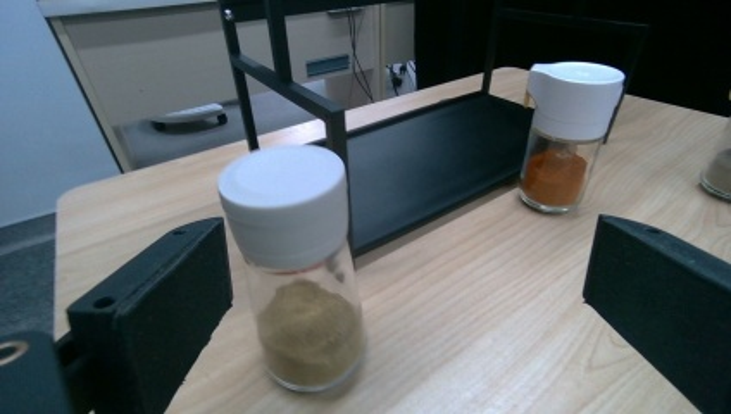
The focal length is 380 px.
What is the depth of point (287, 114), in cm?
231.3
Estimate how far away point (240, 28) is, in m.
1.488
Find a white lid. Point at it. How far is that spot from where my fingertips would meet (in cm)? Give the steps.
Where the fingertips would meet: pixel (397, 232), depth: about 11.4 cm
White lid: pixel (283, 187), depth: about 18.0 cm
Ahead = object depth - fingertip depth = 18.0 - 11.4 = 6.6 cm
Right of the fingertips: about -4.9 cm
Down from the fingertips: about -1.7 cm
Total distance = sqrt(ahead^2 + right^2 + down^2) = sqrt(6.6^2 + (-4.9)^2 + (-1.7)^2) = 8.4 cm
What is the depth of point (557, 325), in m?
0.280
